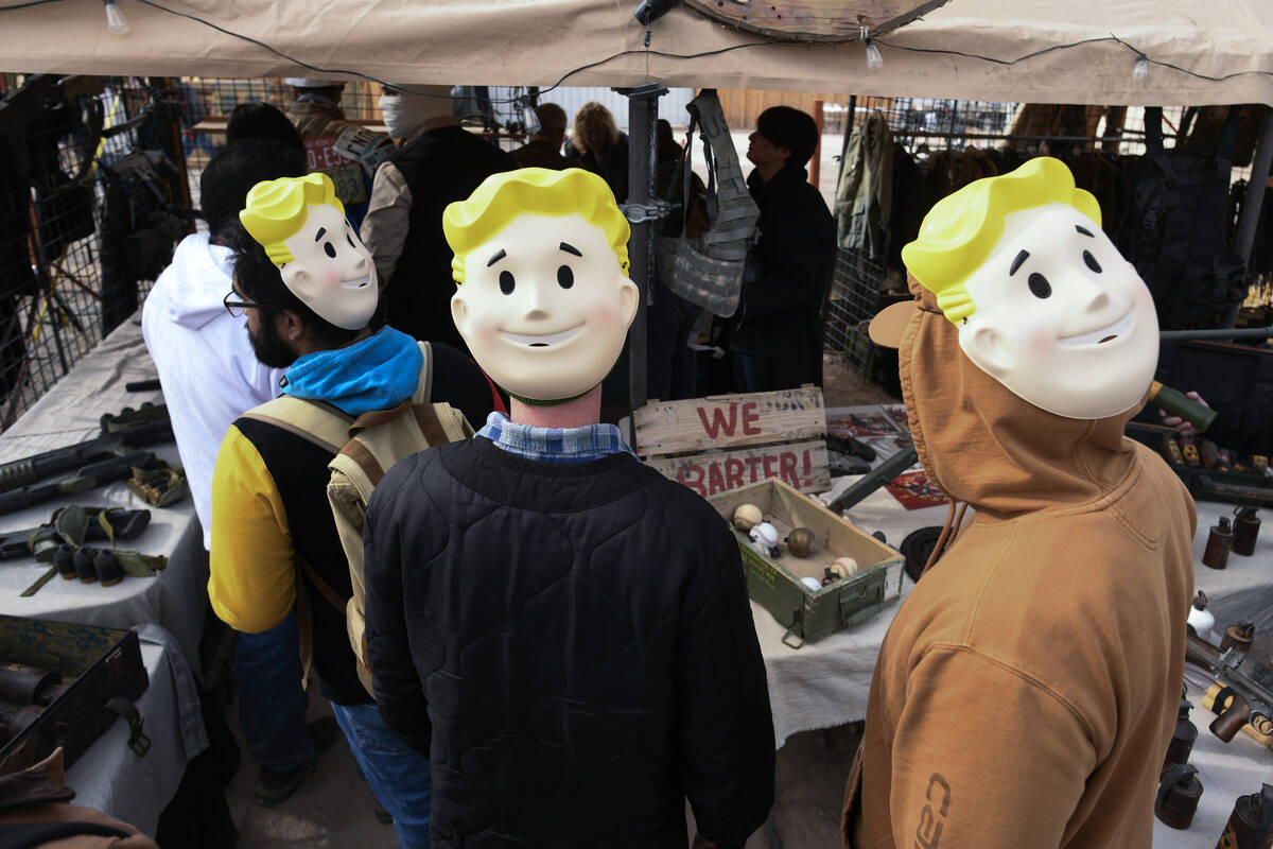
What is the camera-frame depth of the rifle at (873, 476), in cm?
263.5
